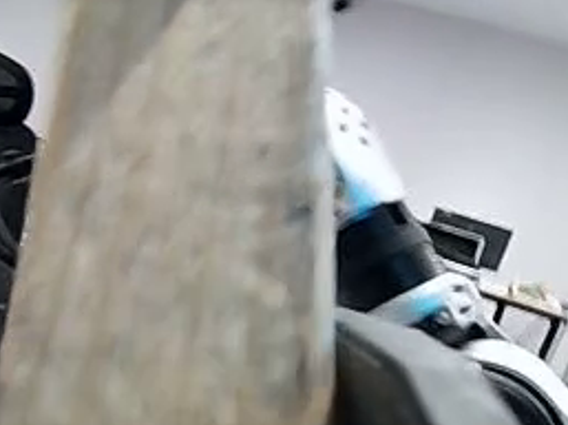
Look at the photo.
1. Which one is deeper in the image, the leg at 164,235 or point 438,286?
Point 438,286
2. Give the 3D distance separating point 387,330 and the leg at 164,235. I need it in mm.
29 mm
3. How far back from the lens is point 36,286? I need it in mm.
81 mm
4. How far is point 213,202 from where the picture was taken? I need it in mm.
85 mm
